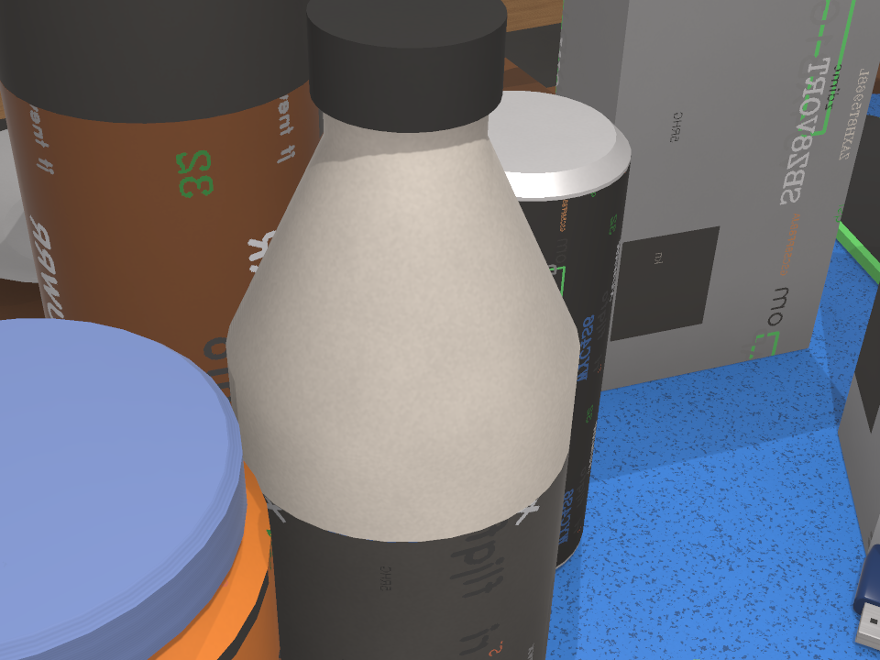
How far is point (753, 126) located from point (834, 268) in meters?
0.137

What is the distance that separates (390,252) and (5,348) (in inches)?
2.75

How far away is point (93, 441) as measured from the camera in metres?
0.186

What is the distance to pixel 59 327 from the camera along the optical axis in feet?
0.688

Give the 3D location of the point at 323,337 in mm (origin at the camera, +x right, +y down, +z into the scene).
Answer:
(-18, 1, 191)

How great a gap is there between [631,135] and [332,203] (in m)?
0.201

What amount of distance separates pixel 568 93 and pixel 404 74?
22.9cm

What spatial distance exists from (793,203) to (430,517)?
25.2 centimetres

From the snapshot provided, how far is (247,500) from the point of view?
20.0 cm

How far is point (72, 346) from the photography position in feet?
0.674

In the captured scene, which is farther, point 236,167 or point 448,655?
point 236,167

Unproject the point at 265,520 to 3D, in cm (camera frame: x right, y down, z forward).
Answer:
(-2.9, 3.1, 20.0)

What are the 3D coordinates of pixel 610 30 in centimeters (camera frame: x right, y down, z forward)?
(5.0, -8.8, 35.8)

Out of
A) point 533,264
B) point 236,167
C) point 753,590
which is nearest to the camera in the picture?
point 533,264

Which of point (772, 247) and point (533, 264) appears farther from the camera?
point (772, 247)

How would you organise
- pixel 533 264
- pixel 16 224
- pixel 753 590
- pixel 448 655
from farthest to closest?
pixel 16 224, pixel 753 590, pixel 448 655, pixel 533 264

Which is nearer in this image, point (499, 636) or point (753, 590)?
point (499, 636)

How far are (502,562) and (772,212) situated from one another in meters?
0.233

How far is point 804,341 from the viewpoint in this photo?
0.449m

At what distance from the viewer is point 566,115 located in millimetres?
302

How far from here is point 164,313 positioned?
285mm

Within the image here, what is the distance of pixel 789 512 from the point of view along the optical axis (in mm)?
381

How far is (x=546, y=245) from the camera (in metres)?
0.284
